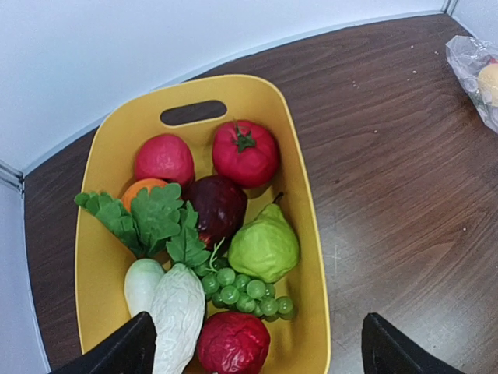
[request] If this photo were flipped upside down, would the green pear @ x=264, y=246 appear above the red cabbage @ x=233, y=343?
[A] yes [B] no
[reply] [B] no
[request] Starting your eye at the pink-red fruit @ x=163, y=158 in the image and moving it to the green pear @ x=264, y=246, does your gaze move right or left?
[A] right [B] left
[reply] [A] right
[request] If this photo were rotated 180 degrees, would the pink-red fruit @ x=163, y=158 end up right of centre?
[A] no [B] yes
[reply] [B] yes
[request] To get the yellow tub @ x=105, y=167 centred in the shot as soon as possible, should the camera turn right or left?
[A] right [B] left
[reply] [B] left
